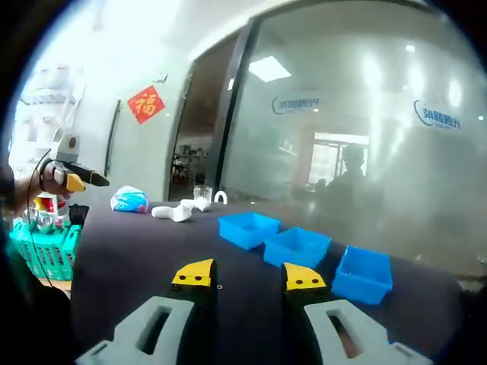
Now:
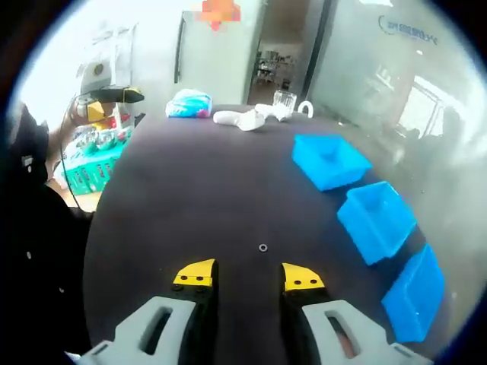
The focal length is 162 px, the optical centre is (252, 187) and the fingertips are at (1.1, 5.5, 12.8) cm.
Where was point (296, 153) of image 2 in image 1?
[222, 230]
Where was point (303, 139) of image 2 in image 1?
[225, 219]
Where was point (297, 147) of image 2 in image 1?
[222, 226]
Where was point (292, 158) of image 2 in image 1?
[220, 235]
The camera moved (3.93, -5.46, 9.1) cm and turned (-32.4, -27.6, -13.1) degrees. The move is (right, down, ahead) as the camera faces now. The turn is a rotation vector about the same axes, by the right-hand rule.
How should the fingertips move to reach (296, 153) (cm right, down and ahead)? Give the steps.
Match in image 1: (222, 230)
Lens distortion: too large to triangulate
Depth ≈ 32.2 cm
Right of the camera ≈ 9.2 cm
Down from the camera ≈ -7.1 cm
Offset = (right, down, depth) − fingertips = (9.2, -7.1, 32.2) − (1.1, 5.5, 12.8) = (8.1, -12.6, 19.4) cm
Would closing now pinch that exact spot? no
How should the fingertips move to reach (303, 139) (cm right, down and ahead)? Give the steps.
Match in image 1: (225, 219)
Lens distortion: too large to triangulate
Depth ≈ 31.8 cm
Right of the camera ≈ 10.7 cm
Down from the camera ≈ -10.1 cm
Offset = (right, down, depth) − fingertips = (10.7, -10.1, 31.8) − (1.1, 5.5, 12.8) = (9.6, -15.6, 19.0) cm
Would closing now pinch that exact spot? no
